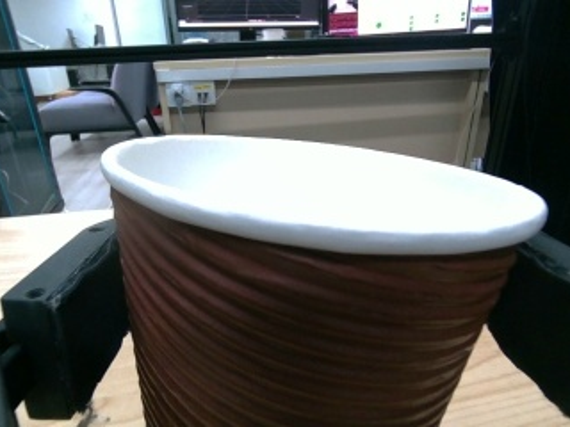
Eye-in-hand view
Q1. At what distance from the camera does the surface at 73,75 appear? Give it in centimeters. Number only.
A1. 443

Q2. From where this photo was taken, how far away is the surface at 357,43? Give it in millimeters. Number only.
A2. 1014

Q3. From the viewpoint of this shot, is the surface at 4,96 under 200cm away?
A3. Yes

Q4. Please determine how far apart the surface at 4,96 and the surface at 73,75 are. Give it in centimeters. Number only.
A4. 346

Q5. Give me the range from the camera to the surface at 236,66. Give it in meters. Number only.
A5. 1.34

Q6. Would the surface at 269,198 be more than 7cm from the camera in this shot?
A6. Yes

